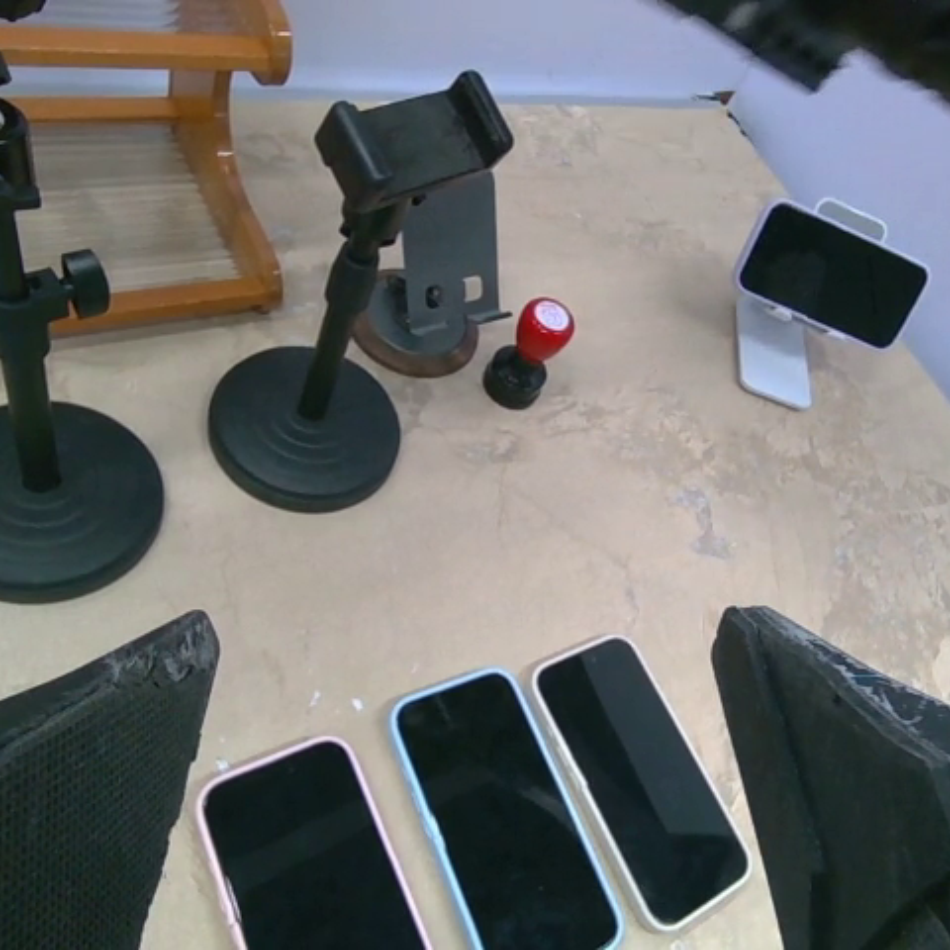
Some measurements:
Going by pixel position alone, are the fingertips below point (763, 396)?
yes
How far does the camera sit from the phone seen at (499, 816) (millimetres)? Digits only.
422
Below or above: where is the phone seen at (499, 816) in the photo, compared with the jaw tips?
below
